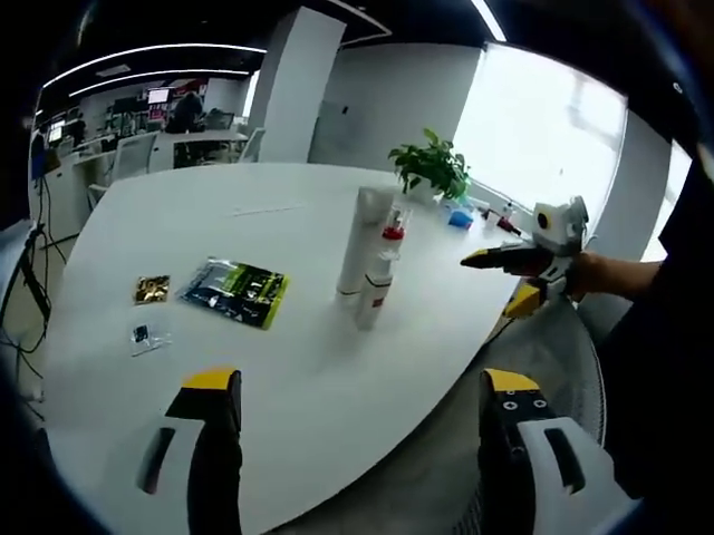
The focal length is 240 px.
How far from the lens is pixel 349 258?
310 millimetres

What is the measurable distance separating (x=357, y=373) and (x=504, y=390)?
0.215 metres

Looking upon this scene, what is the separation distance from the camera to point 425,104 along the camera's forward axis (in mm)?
2236

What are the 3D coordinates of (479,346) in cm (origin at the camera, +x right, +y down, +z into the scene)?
(20.4, 13.6, 35.7)

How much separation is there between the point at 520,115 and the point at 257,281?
2.678 m

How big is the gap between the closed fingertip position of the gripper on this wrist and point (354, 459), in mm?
148

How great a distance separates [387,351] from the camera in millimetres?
309

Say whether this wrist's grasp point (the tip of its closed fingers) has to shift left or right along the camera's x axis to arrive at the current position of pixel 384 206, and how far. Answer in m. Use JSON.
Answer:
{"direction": "right", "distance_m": 0.031}

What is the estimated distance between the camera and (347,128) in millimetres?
3041

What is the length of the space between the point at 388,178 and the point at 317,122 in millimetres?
2872

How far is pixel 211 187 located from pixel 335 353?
67.9 cm

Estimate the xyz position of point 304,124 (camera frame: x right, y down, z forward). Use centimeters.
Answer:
(-75.6, -188.4, 263.0)

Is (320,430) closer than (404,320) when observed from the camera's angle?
Yes

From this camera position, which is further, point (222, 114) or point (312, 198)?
point (222, 114)

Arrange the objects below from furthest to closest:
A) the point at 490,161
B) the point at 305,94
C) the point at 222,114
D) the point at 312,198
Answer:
the point at 222,114 → the point at 305,94 → the point at 490,161 → the point at 312,198

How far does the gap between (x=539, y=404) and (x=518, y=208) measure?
8.075 ft

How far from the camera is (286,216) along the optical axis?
57.5 cm

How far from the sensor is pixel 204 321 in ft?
0.844

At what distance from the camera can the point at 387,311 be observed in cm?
37.9

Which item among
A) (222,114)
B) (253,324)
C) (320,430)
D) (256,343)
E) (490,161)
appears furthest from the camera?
(222,114)

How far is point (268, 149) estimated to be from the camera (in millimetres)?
2551

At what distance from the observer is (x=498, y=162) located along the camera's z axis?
1959 mm

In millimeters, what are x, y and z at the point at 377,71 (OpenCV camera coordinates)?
(223, -2719, 2442)

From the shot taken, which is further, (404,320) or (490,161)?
(490,161)

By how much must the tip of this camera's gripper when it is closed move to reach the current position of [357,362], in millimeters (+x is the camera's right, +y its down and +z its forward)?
(-3, 70, 157)

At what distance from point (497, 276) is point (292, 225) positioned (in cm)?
59.0

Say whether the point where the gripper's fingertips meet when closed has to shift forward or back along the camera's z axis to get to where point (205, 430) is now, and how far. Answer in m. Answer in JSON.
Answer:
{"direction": "back", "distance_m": 0.073}
